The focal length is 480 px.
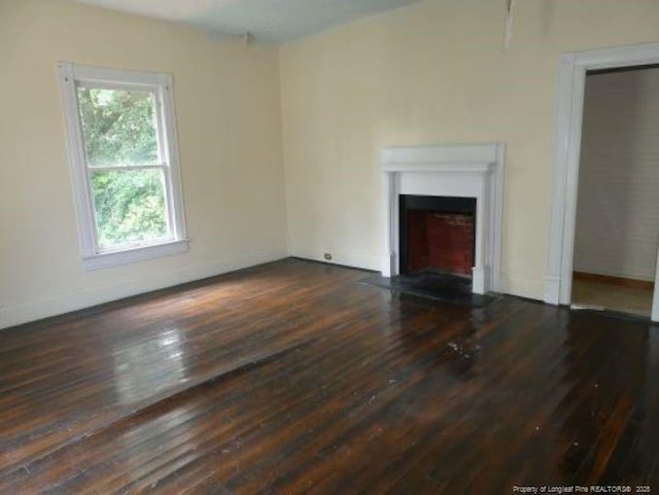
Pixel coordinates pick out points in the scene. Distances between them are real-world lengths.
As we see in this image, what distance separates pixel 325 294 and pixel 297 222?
1746 mm

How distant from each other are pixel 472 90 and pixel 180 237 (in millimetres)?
3274

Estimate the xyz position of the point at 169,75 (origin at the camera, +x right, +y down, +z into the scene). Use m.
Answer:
(-1.62, -1.74, 4.81)

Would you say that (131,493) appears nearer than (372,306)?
Yes

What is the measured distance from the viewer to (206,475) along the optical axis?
205 centimetres

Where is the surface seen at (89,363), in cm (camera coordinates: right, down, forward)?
(-164, 80, 325)

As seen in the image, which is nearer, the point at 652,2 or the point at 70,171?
the point at 652,2

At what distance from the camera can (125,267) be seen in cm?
469

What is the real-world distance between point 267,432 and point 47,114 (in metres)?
3.37

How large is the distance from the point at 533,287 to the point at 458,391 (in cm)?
192

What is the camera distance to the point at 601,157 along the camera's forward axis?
467 cm

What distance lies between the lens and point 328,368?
303 centimetres

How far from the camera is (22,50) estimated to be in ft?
12.6

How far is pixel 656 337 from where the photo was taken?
3.35 meters

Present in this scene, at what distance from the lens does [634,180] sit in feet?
14.8

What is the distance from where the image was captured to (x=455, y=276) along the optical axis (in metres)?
4.88

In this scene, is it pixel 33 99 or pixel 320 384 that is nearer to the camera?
pixel 320 384

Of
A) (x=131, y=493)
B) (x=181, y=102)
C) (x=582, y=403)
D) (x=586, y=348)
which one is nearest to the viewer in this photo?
(x=131, y=493)

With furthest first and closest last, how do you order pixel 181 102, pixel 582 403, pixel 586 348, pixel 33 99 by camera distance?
pixel 181 102
pixel 33 99
pixel 586 348
pixel 582 403

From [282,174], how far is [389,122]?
5.61ft

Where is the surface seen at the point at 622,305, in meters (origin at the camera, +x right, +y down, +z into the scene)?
(2.49, 0.49, 4.05)

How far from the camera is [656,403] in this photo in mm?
2498

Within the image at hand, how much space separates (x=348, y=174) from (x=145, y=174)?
2.17 metres
